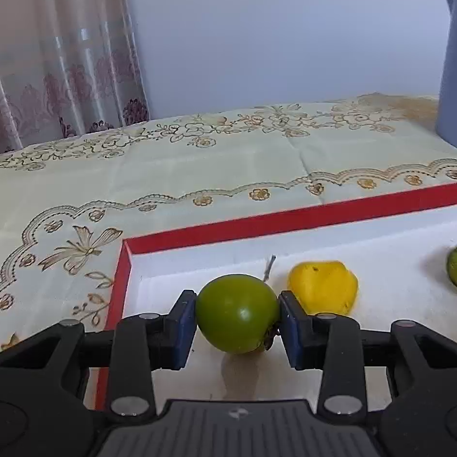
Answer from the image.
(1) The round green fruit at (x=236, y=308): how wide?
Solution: roughly 0.030 meters
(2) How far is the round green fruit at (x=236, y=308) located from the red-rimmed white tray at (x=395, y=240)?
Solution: roughly 0.179 meters
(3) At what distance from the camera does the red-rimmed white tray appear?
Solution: roughly 0.259 meters
